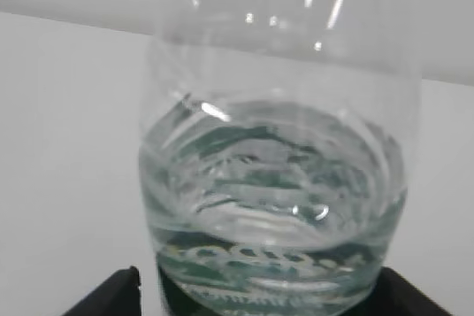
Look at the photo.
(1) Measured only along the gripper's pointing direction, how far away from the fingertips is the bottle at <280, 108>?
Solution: 21.5 centimetres
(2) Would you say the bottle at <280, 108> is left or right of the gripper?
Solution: Right
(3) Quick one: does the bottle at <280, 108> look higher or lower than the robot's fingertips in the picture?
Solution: Higher
